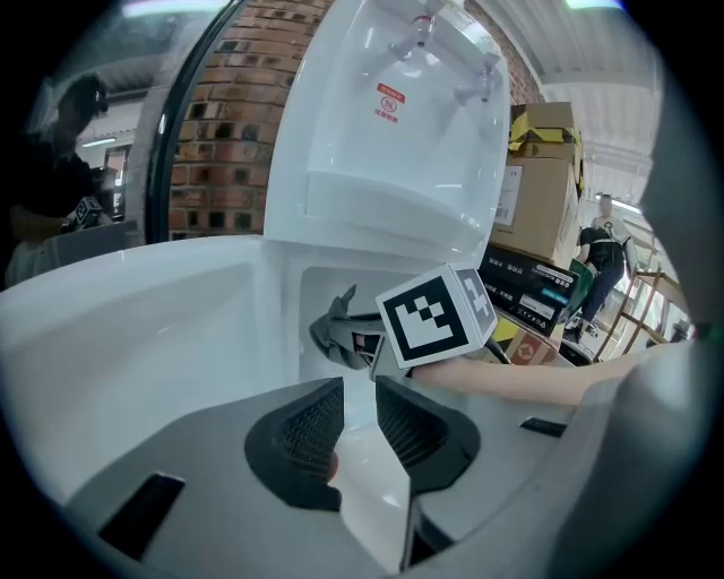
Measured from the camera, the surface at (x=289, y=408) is 6.2 cm away.
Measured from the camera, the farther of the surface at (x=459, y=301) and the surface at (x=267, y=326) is the surface at (x=267, y=326).
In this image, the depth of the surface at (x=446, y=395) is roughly 7.3 cm.
